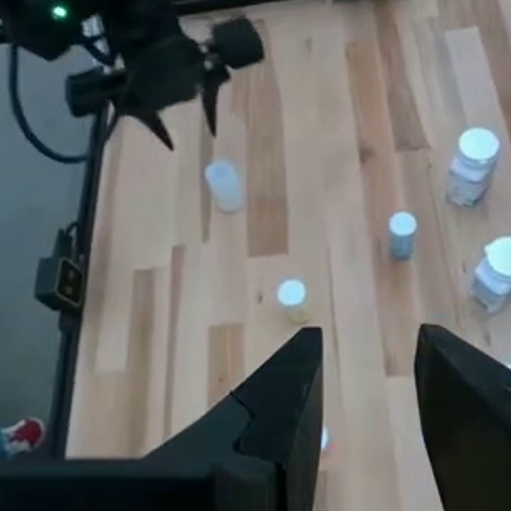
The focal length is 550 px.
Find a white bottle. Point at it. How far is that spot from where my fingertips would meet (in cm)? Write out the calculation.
Where the fingertips would meet: pixel (373, 352), depth ≈ 10.9 cm
White bottle: pixel (474, 160), depth ≈ 53.1 cm
Forward = object depth - fingertip depth = 53.1 - 10.9 = 42.2 cm
Right of the fingertips ≈ 13.9 cm
Down from the fingertips ≈ -11.5 cm
Straight-line distance = √(forward² + right² + down²) = √(42.2² + 13.9² + (-11.5)²) = 45.9 cm
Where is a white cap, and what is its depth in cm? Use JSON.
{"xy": [508, 254], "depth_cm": 48.1}
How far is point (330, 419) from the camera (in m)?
0.52
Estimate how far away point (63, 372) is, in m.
0.57
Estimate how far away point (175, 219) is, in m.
0.64
